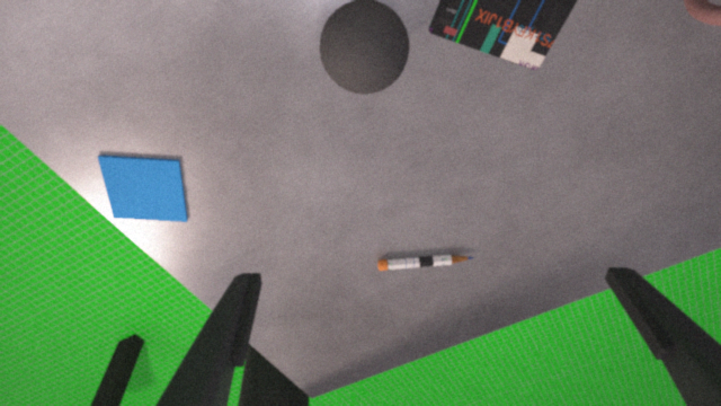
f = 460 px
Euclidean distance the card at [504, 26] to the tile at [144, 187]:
291 mm
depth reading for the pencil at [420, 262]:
422 mm
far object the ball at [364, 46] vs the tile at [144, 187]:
the tile
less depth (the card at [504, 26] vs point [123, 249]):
the card at [504, 26]
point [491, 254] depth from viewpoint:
433 mm
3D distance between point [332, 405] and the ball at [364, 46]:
2074 mm
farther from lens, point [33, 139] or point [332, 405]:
point [332, 405]
